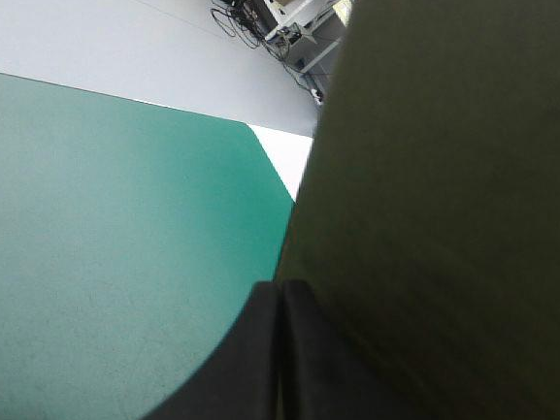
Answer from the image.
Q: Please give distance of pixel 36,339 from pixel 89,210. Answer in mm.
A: Approximately 153 mm
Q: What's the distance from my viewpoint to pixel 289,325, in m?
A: Approximately 0.096 m
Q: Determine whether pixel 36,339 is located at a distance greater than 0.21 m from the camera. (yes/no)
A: Yes
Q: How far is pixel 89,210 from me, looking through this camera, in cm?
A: Approximately 50.5 cm
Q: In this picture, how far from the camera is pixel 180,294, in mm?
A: Approximately 547 mm
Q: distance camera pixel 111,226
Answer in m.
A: Approximately 0.516 m
